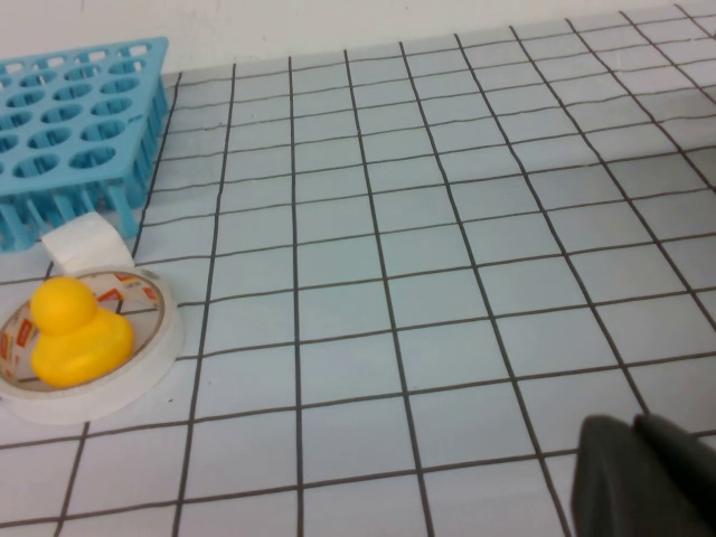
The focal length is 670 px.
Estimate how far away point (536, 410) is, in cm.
28.7
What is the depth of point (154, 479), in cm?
27.6
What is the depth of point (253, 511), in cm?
26.2
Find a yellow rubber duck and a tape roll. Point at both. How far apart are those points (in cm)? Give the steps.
Yellow rubber duck: pixel (85, 340), depth ≈ 30.5 cm
Tape roll: pixel (145, 297), depth ≈ 34.7 cm
Difference in the image plane ≈ 2.3 cm
Depth difference = 34.7 − 30.5 = 4.2 cm
Straight-line distance = √(difference in the image plane² + depth difference²) = √(2.3² + 4.2²) = 4.8 cm
